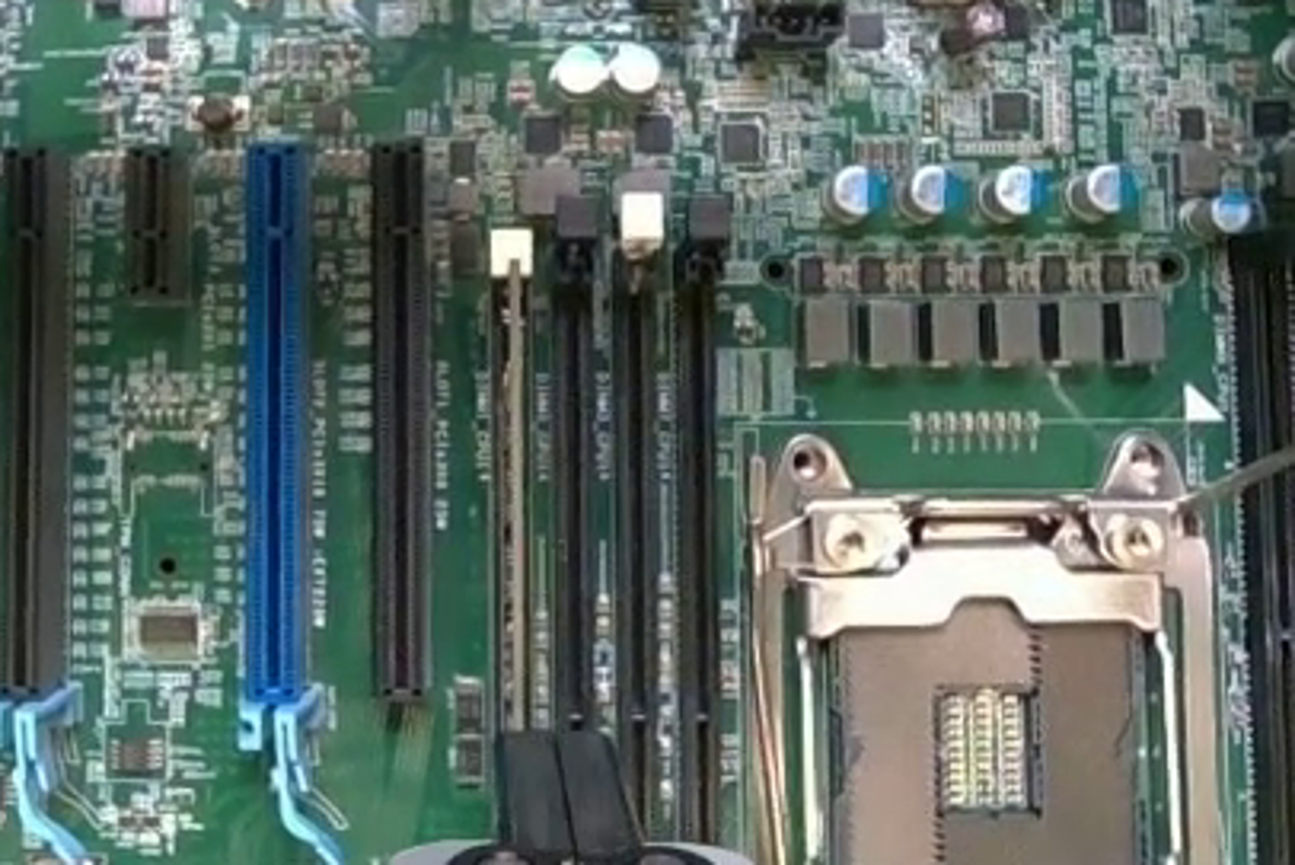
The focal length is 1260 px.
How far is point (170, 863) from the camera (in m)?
0.208
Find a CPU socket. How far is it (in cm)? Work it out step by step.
Pixel: (993, 716)
Edge pixels: (754, 710), (1216, 710)
Size in the image = 1216 − 754 = 462 px
True size ≈ 7.7 cm
Depth = focal length × true size / size in the image = 1260 × 7.7 / 462 = 21.0 cm
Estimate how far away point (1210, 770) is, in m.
0.205
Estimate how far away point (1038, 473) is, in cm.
21.0
